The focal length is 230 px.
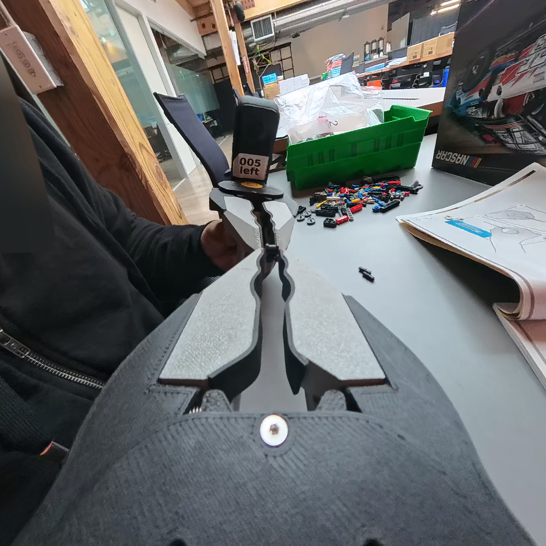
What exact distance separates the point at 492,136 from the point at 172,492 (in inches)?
21.46

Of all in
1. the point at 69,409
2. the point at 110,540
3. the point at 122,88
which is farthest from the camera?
the point at 122,88

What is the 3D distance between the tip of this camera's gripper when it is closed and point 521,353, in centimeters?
21.1

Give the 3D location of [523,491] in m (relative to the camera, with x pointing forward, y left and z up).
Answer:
(0.126, -0.138, -0.120)

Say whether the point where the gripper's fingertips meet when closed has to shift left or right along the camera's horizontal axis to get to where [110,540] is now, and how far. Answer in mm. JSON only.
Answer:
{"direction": "left", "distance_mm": 25}

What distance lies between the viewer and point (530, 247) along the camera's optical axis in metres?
0.21

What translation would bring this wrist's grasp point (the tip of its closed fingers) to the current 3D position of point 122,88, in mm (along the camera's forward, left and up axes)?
(617, 506, 605)

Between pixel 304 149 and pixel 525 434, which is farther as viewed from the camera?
pixel 304 149

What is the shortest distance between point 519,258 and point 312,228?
10.12 inches

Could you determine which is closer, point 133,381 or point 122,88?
point 133,381

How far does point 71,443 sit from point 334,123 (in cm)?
66.8

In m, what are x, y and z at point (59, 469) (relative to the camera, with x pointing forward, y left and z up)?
(0.152, 0.142, -0.131)

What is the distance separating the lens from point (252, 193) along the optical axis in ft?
0.79

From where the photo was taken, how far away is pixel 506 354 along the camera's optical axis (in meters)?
0.18

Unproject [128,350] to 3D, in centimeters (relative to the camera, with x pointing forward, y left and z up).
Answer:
(22.7, 14.4, -7.7)

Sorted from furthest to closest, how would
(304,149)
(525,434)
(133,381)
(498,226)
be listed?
(304,149)
(498,226)
(525,434)
(133,381)

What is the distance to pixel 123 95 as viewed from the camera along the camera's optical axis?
77.4 centimetres

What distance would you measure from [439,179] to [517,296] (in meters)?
0.31

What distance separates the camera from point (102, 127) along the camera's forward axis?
0.70 m

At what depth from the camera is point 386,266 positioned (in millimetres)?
287

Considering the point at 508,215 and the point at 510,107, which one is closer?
the point at 508,215

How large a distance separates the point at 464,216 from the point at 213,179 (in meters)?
1.06

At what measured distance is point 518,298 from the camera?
21.5cm

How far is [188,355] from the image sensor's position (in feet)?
0.23

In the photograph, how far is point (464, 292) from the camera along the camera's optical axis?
0.23 metres

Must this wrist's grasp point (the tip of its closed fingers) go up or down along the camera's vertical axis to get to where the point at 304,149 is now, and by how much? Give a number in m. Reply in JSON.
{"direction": "up", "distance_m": 0.249}

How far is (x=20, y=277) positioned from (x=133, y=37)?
5142 mm
